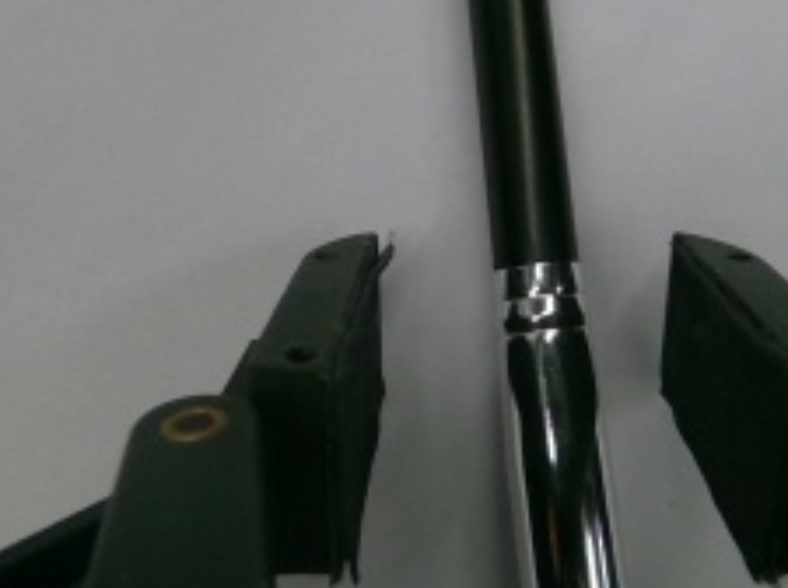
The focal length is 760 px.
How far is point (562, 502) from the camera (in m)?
0.085
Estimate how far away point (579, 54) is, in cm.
11.7
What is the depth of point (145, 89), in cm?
11.4
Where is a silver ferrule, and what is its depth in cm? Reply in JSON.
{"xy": [555, 470], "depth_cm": 8.6}
